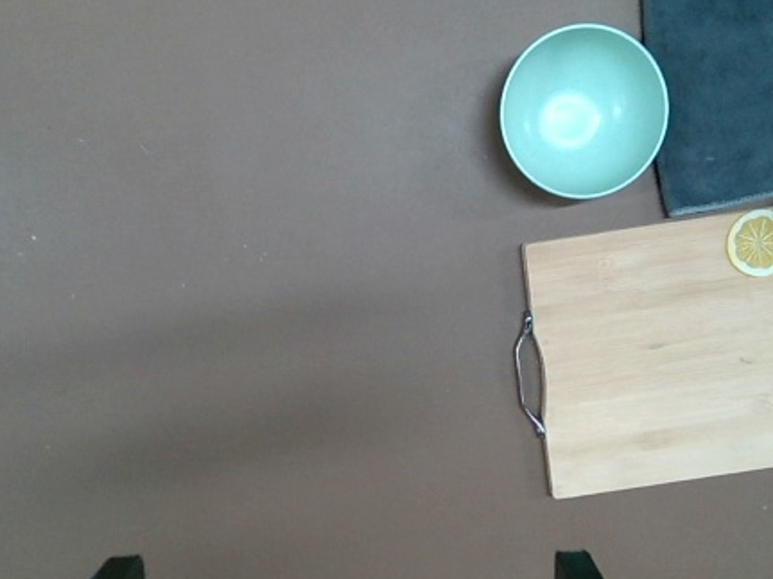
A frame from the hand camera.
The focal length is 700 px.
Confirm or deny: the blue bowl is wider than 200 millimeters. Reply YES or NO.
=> NO.
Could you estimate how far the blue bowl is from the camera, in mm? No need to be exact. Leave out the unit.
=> 585
